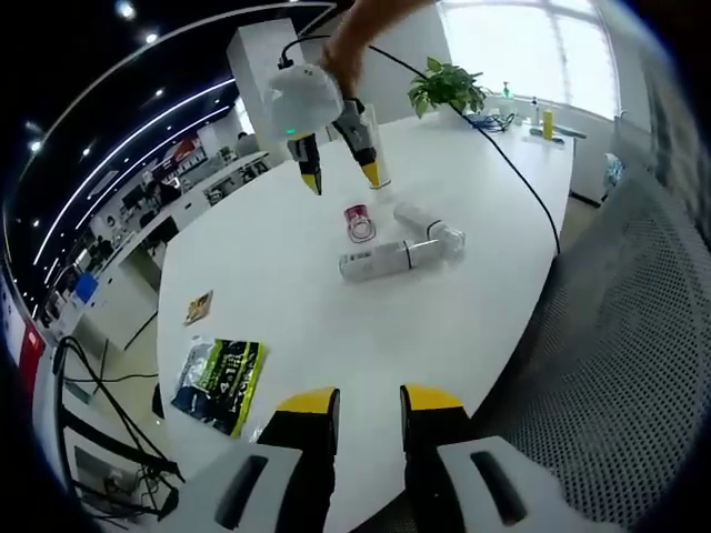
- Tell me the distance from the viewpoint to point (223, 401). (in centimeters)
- About 20.0 cm.
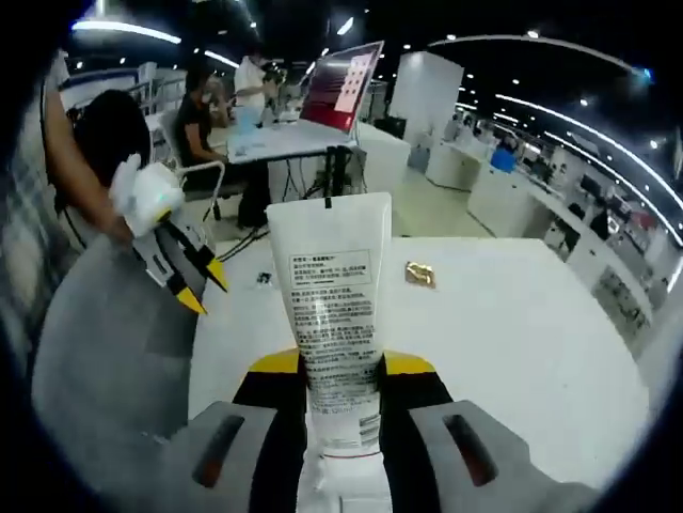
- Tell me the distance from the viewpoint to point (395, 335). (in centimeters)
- About 31.0 cm.
